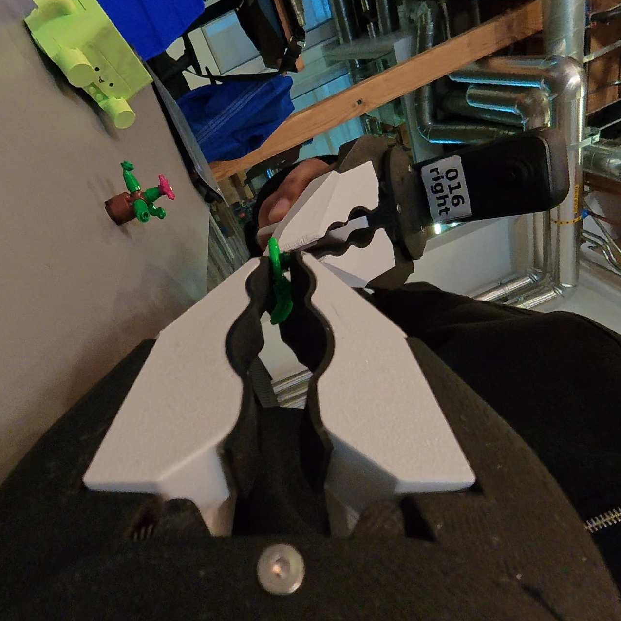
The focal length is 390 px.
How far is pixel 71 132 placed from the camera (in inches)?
8.44

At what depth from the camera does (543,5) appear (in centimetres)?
236.3

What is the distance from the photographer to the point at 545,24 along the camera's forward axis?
2.391 m

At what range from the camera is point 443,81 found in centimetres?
381.5

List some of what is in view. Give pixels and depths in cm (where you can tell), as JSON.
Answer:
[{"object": "lime-green box", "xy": [82, 46], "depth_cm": 21.4}, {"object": "small built plant", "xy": [141, 198], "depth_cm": 22.0}, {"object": "small green ring-and-leaf assembly", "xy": [278, 291]}]

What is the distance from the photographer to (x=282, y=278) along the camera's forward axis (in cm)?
13.9

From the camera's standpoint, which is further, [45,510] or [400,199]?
[400,199]

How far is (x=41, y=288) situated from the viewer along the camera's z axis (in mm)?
136

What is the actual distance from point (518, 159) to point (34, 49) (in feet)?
0.923

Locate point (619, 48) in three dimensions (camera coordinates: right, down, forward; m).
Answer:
(2.149, -1.848, 2.851)

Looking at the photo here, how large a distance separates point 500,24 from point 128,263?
11.033ft

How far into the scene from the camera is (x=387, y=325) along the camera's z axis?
101 millimetres

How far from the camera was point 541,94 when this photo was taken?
248.6cm

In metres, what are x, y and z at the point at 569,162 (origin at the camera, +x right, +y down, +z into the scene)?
(1.559, -0.914, 2.476)

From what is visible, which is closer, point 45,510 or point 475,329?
point 45,510

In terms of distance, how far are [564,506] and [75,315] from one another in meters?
0.161

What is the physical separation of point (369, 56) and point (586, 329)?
4.924 meters
